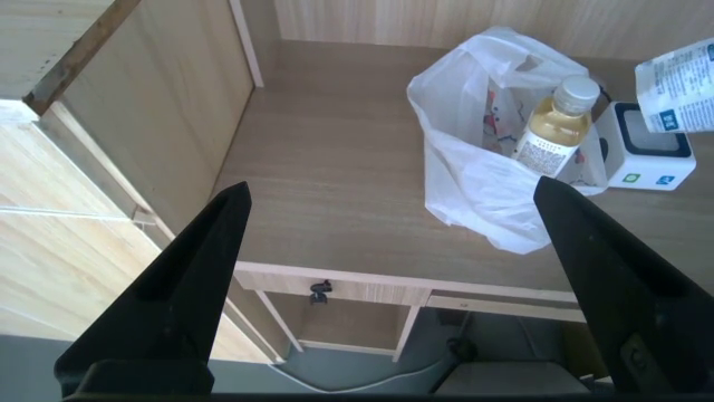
range to the bottle at (553, 126): 39 cm
farther from lens, point (324, 35) or point (435, 188): point (324, 35)
the scanner at (649, 151) z-depth: 48 cm
